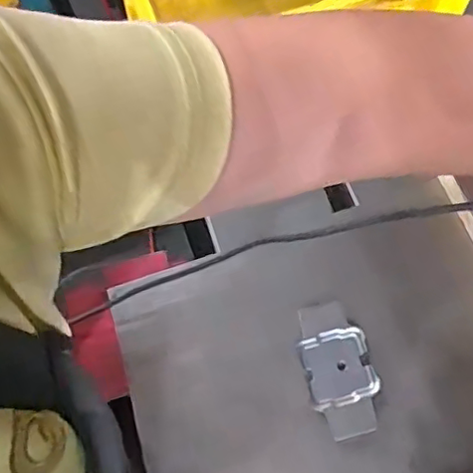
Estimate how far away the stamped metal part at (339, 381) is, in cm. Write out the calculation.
Opposite edges: (320, 305), (358, 438)
Physical span ≈ 11.4 cm
Span in pixels = √((358 − 320)² + (438 − 305)²) = 138 px
Focal length ≈ 590 px
Depth = focal length × physical span ÷ span in pixels = 590 × 11.4 ÷ 138 = 48.7 cm
